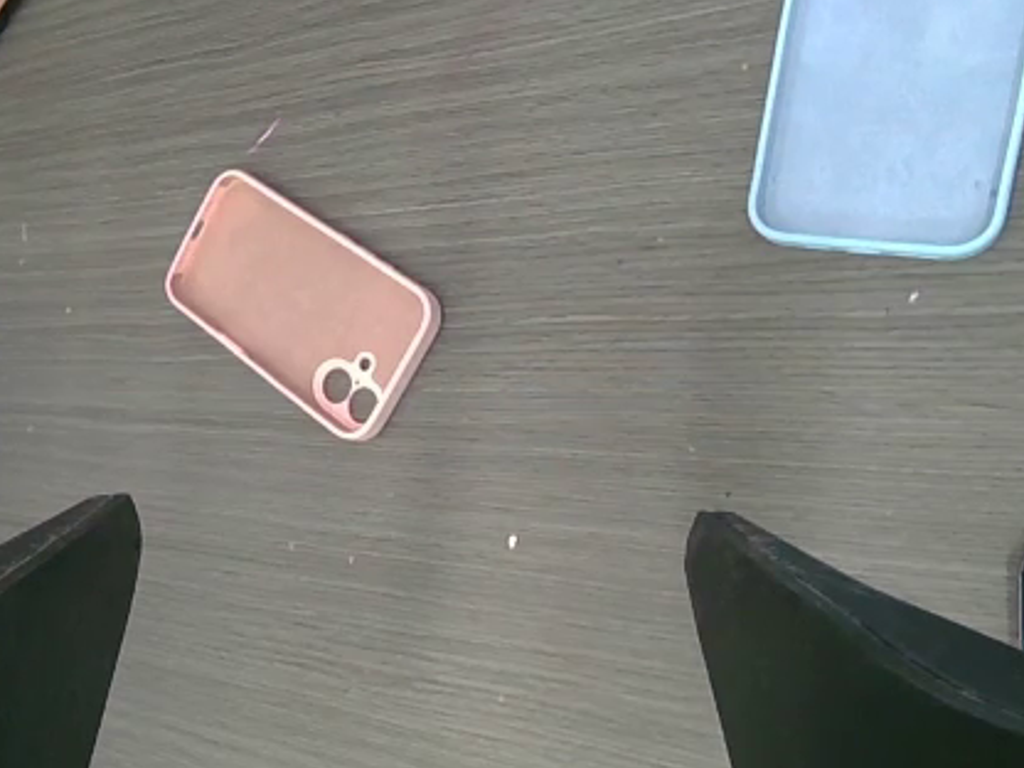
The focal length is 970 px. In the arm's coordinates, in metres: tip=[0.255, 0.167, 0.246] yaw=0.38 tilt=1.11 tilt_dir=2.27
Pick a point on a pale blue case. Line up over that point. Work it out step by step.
Pale blue case: pixel (916, 6)
Spot straight below the gripper: (763, 542)
Error right in the image: about 0.063 m
Error up in the image: about 0.182 m
Image right, in the arm's axes = (cos(yaw), sin(yaw)) = (cos(0.38), sin(0.38)) = (0.929, 0.371)
Image up, in the arm's axes = (-sin(yaw), cos(yaw)) = (-0.371, 0.929)
Move = error right * image right + error up * image up = 0.063 * (0.929, 0.371) + 0.182 * (-0.371, 0.929) = (-0.009, 0.192) m
Goal = tip + move = (0.255, 0.167) + (-0.009, 0.192) = (0.246, 0.359) m
Distance to move = sqrt((-0.009)^2 + 0.192^2) = 0.192 m
Lined up before moving (within 0.02 m)? 0.192 >= 0.02, so no
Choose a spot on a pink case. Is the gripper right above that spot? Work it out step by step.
Pink case: pixel (336, 328)
Spot straight below the gripper: (763, 542)
Error right in the image: about -0.184 m
Error up in the image: about 0.098 m
Image right, in the arm's axes = (cos(yaw), sin(yaw)) = (cos(0.38), sin(0.38)) = (0.929, 0.371)
Image up, in the arm's axes = (-sin(yaw), cos(yaw)) = (-0.371, 0.929)
Move = error right * image right + error up * image up = -0.184 * (0.929, 0.371) + 0.098 * (-0.371, 0.929) = (-0.207, 0.023) m
Goal = tip + move = (0.255, 0.167) + (-0.207, 0.023) = (0.048, 0.190) m
Distance to move = sqrt((-0.207)^2 + 0.023^2) = 0.208 m
Lined up (within 0.02 m)? 0.208 >= 0.02, so no
